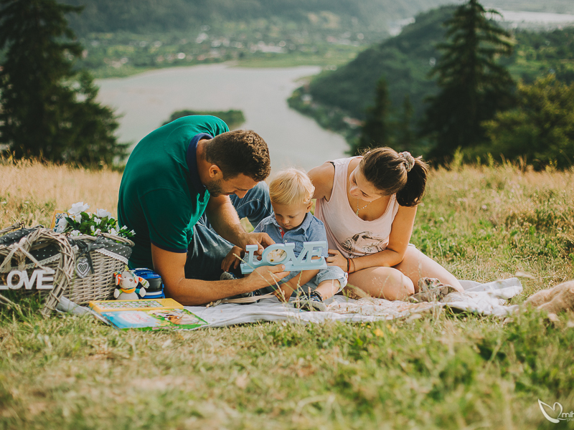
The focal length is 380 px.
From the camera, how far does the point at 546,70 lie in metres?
24.7

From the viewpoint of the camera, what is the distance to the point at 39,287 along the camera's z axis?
2.37m

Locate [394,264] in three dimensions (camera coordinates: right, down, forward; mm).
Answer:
(985, 455, 3420)

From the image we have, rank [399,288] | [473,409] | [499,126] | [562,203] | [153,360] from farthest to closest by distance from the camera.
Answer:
[499,126] → [562,203] → [399,288] → [153,360] → [473,409]

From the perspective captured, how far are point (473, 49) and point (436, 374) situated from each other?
30179mm

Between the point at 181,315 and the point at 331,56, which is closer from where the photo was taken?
the point at 181,315

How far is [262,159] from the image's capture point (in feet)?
8.62

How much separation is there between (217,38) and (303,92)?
58.9 feet

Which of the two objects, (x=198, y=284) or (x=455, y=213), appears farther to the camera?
(x=455, y=213)

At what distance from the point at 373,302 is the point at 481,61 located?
97.6ft

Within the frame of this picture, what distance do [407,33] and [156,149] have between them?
250 ft

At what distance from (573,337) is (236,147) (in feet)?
7.44

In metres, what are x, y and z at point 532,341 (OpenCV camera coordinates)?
(1.31, 0.67, 1.99)

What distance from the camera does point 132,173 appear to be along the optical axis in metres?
2.68

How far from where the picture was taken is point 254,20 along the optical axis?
72.8 meters

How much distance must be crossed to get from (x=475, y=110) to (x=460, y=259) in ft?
89.5

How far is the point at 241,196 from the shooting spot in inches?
113

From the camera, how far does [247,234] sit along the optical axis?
125 inches

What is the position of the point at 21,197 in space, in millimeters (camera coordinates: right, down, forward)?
(-3307, -218, 4712)

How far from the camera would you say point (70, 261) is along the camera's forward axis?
2.43 meters

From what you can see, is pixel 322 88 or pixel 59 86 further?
pixel 322 88

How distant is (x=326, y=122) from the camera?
1952 inches

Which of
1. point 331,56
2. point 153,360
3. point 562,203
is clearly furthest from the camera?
point 331,56
